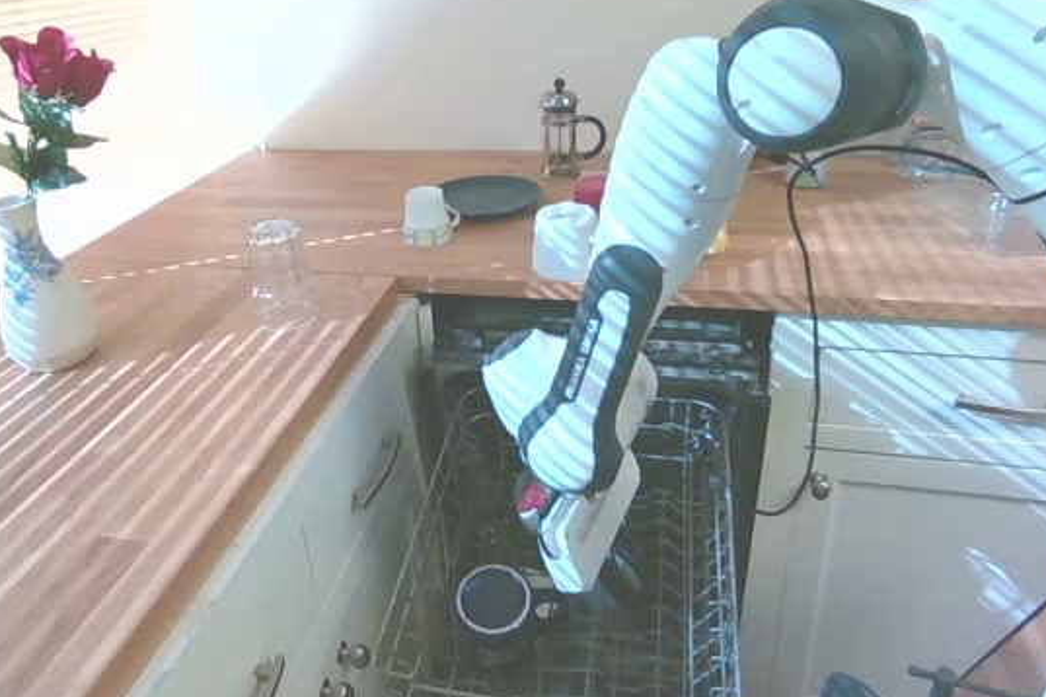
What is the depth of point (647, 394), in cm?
76.8
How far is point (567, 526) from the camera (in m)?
0.802
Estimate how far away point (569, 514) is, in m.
0.812
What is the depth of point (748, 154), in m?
0.619
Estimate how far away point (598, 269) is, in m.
0.649
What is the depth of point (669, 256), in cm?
63.5
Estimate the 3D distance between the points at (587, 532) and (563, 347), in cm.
20.4
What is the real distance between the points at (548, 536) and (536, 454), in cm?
13.6
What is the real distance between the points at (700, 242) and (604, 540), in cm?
38.2
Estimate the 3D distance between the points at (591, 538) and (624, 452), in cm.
17.7
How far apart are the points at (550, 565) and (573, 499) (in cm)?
7.2
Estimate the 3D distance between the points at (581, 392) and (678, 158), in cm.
21.9
